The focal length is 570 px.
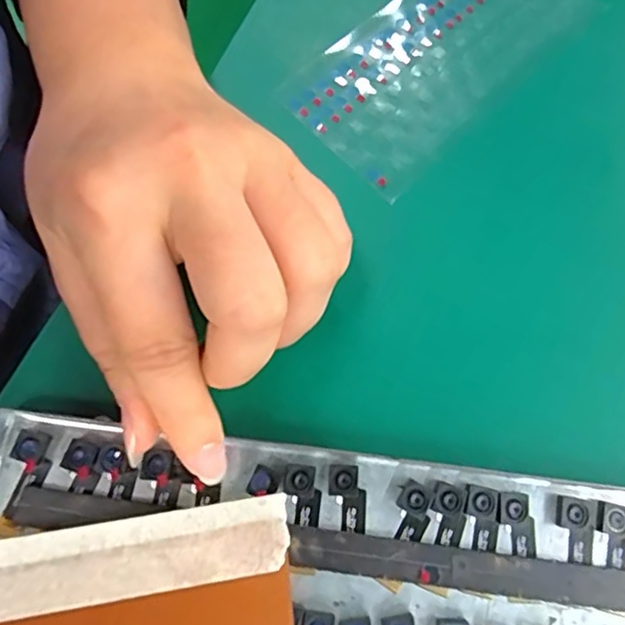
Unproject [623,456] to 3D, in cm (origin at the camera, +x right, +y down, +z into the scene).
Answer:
(9.6, 4.3, 17.4)

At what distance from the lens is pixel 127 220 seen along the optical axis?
13.3 cm

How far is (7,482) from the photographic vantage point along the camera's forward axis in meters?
0.179

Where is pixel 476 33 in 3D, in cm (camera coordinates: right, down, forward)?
(6.7, -11.3, 21.4)

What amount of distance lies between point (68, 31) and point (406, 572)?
18.9 cm

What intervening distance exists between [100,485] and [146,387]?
0.153ft

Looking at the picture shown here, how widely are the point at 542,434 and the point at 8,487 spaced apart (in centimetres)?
16.0

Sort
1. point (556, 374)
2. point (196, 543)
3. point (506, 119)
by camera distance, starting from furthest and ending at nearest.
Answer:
point (506, 119) → point (556, 374) → point (196, 543)

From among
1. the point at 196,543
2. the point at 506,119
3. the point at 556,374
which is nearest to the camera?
the point at 196,543

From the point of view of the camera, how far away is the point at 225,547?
0.161m

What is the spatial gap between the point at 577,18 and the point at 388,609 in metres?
0.228

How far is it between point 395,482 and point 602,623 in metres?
0.068

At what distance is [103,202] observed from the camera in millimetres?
130

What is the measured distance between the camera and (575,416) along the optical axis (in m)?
0.178

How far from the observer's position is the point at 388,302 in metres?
0.191

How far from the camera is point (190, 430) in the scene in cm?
15.4

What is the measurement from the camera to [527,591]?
6.49 inches

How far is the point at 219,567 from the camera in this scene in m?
0.157

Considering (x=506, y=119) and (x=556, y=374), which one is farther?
(x=506, y=119)

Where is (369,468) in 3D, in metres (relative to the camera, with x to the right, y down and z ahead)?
(0.018, 0.046, 0.174)

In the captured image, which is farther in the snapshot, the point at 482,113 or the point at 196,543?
the point at 482,113

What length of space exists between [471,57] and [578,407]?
0.137 m
